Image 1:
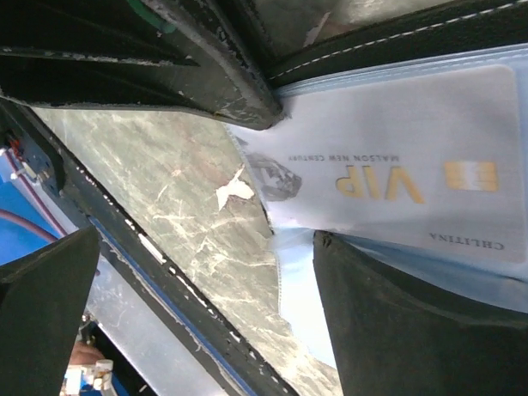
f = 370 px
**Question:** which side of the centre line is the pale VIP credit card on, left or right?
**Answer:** right

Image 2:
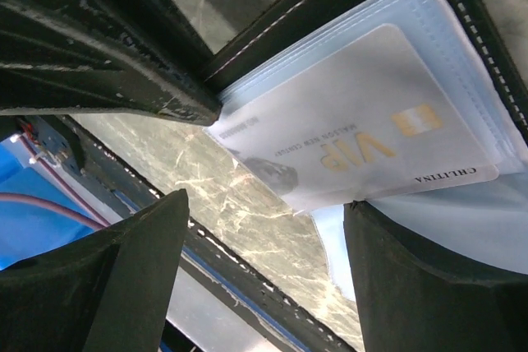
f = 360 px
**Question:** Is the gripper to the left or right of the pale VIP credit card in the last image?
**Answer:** left

